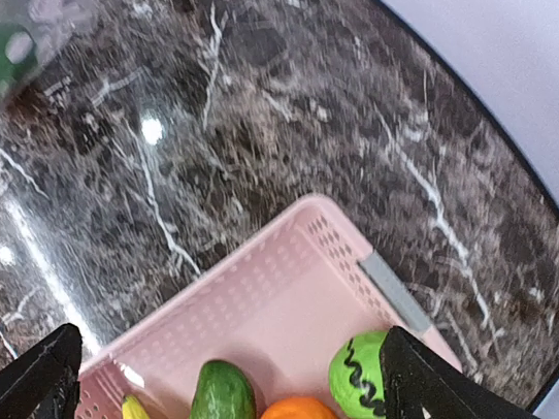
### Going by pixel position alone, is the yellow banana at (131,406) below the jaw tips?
Yes.

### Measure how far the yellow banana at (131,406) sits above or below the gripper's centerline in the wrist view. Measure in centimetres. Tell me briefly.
I'd say 20.6 cm down.

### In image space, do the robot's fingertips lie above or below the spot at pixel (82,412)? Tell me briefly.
In the photo, the robot's fingertips are above the spot at pixel (82,412).

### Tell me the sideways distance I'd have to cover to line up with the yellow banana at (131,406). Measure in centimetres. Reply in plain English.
Roughly 8.7 cm to the left for the yellow banana at (131,406).

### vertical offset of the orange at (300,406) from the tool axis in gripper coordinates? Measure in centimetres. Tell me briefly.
It's 19.3 cm down.

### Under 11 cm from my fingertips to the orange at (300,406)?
No.

